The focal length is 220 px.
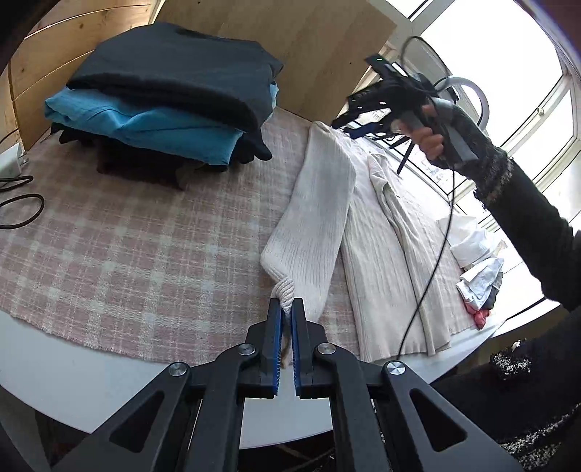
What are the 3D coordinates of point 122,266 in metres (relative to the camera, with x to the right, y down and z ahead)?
(-0.152, 0.019, 0.164)

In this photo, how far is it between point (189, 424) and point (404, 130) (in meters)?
0.320

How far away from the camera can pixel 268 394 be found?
6.4cm

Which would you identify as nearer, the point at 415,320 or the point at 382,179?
the point at 415,320

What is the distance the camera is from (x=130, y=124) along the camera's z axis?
147 millimetres

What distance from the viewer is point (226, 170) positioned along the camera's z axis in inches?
11.33

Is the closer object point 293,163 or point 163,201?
point 163,201

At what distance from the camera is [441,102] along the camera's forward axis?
0.563 feet

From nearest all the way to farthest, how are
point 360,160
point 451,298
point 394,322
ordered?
point 394,322, point 451,298, point 360,160

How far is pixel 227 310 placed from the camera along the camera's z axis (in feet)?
0.643

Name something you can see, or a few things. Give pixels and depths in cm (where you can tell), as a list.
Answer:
- pink checked cloth (127, 254): 17.2 cm
- cuff (285, 290)
- white table (90, 370)
- cream sweater (381, 254): 35.7 cm

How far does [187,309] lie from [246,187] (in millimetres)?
177

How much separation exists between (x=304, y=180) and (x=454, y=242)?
629 millimetres

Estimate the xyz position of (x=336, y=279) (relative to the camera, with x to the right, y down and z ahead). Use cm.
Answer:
(6.4, 4.4, 28.1)

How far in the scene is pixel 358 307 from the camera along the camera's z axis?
0.889 ft

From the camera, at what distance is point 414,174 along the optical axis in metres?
0.831

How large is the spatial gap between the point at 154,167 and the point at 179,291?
16.5 centimetres

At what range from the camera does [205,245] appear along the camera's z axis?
0.719 ft
